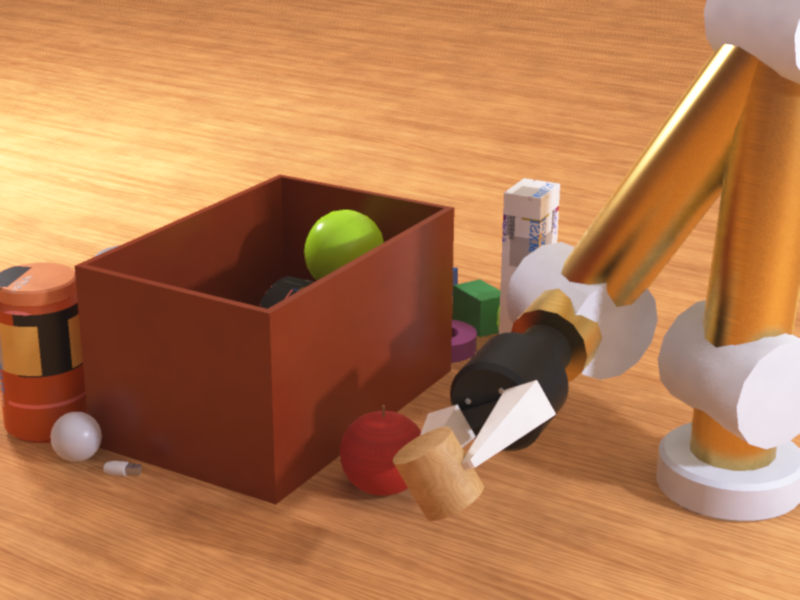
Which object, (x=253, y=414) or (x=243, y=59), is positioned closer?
(x=253, y=414)

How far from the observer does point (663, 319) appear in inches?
60.14

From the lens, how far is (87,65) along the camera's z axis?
2612 mm

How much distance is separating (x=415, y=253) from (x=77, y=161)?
915 millimetres

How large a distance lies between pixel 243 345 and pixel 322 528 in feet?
0.52

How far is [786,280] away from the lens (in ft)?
3.59

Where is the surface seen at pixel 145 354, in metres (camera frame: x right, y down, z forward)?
(-0.212, 0.045, 1.186)

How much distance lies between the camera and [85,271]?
3.905 feet

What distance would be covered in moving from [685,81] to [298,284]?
1.35m

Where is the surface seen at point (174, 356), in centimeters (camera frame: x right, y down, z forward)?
(-18.5, 4.6, 117.0)

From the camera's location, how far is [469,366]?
3.634ft

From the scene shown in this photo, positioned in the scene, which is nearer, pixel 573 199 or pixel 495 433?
pixel 495 433

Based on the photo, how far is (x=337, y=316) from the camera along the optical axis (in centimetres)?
119.2

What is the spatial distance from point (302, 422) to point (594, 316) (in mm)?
258

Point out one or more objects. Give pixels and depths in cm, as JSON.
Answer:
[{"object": "jar", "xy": [39, 349], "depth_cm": 122.2}, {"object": "ball", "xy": [76, 436], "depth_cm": 120.8}]

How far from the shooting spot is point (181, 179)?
6.487ft

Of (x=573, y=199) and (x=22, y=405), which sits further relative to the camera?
(x=573, y=199)

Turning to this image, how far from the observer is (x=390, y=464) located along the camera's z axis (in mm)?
1144
